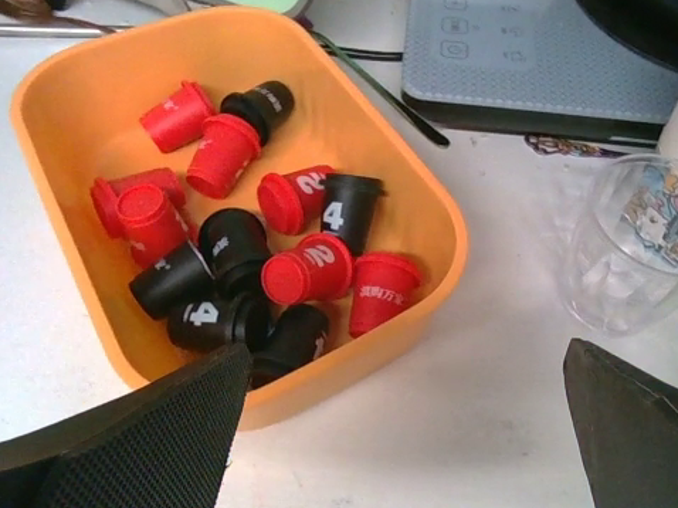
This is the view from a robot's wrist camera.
Lining my fingers up with the cup at (660, 227) takes a sideways move of 14.5 cm right.
The along-axis distance from the fingertips to the cup at (660, 227) works out to 14.2 cm.
